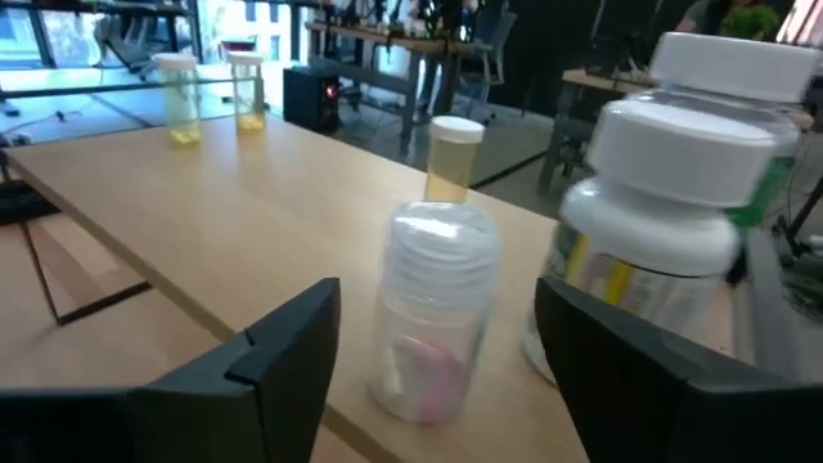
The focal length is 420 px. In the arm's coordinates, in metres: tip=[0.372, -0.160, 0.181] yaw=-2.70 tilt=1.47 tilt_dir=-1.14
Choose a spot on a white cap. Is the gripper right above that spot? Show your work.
White cap: pixel (752, 70)
Where the gripper would land: (429, 408)
Gap right in the image ≈ 0.101 m
Gap up in the image ≈ 0.062 m
Image right, in the arm's axes = (cos(yaw), sin(yaw)) = (cos(-2.70), sin(-2.70)) = (-0.904, -0.427)
Image up, in the arm's axes = (-sin(yaw), cos(yaw)) = (0.427, -0.904)
Move = gap right × image right + gap up × image up = 0.101 × (-0.904, -0.427) + 0.062 × (0.427, -0.904) = (-0.065, -0.099) m
New position = tip + move = (0.372, -0.160) + (-0.065, -0.099) = (0.307, -0.259) m
Length of the move = √((-0.065)² + (-0.099)²) = 0.118 m
Lined up (within 0.02 m)? 0.118 ≥ 0.02, so no
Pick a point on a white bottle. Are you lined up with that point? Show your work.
White bottle: pixel (644, 246)
Where the gripper would land: (429, 408)
Gap right in the image ≈ 0.049 m
Gap up in the image ≈ 0.006 m
Image right, in the arm's axes = (cos(yaw), sin(yaw)) = (cos(-2.70), sin(-2.70)) = (-0.904, -0.427)
Image up, in the arm's axes = (-sin(yaw), cos(yaw)) = (0.427, -0.904)
Move = gap right × image right + gap up × image up = 0.049 × (-0.904, -0.427) + 0.006 × (0.427, -0.904) = (-0.042, -0.026) m
New position = tip + move = (0.372, -0.160) + (-0.042, -0.026) = (0.330, -0.186) m
Length of the move = √((-0.042)² + (-0.026)²) = 0.049 m
Lined up (within 0.02 m)? 0.049 ≥ 0.02, so no
